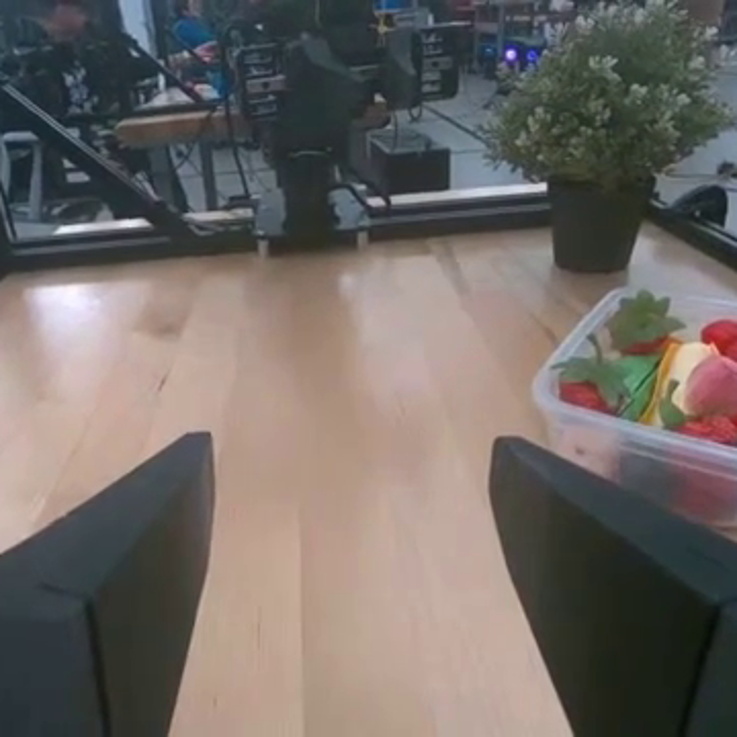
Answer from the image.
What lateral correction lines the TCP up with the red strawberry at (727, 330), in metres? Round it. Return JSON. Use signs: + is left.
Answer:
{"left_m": -0.24}
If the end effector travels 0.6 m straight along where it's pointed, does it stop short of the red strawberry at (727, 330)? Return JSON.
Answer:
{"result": false}
